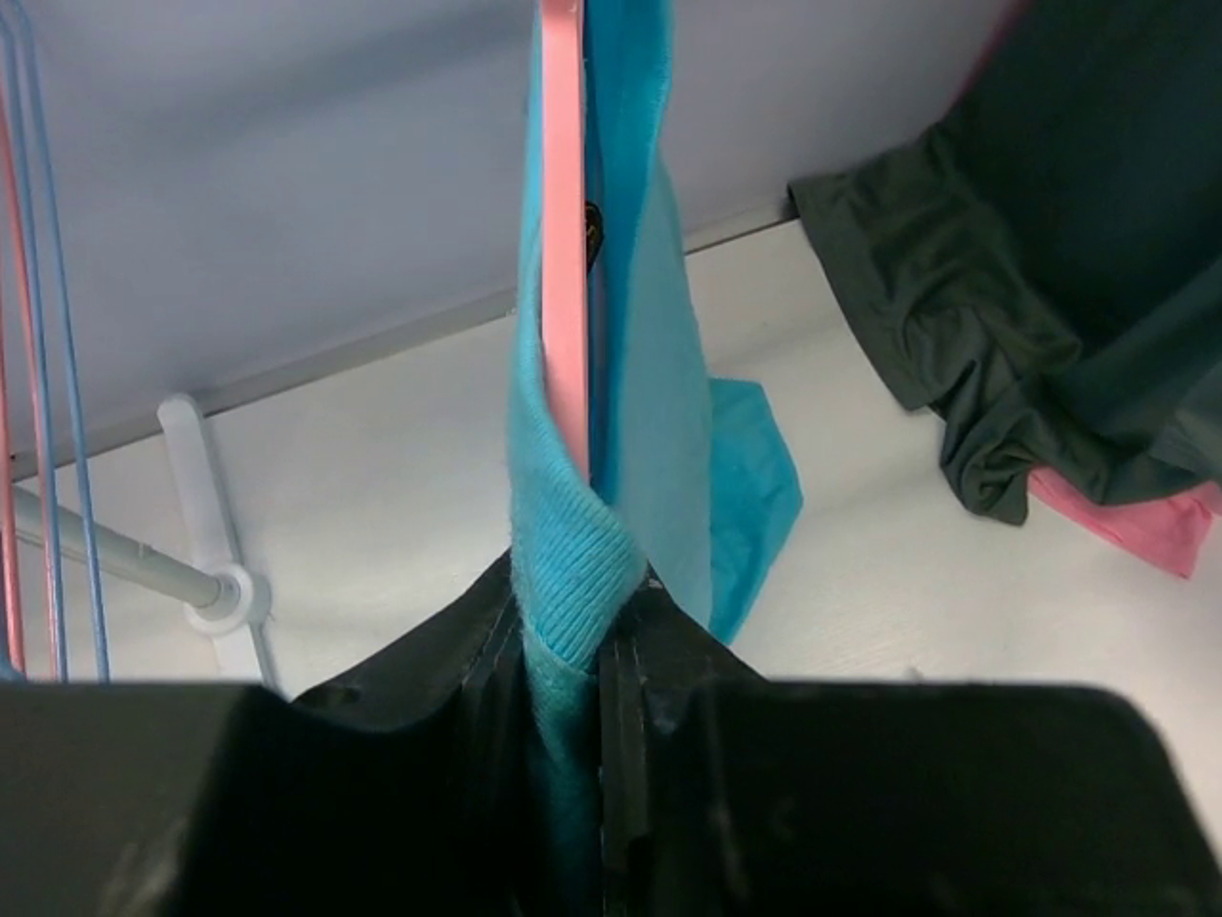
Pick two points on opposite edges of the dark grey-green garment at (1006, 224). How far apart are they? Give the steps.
Actual size: about 38.2 cm
Opposite edges: (1006, 42), (1006, 520)
Size in pixels = 520 - 42 = 478 px
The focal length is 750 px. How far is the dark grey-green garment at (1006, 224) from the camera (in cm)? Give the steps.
Depth = focal length * actual size / size in pixels = 750 * 38.2 / 478 = 59.9 cm
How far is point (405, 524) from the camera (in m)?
0.610
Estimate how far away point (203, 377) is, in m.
0.656
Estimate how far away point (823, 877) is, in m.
0.029
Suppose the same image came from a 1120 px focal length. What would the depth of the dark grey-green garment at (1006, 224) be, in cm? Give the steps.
Depth = focal length * actual size / size in pixels = 1120 * 38.2 / 478 = 89.5 cm
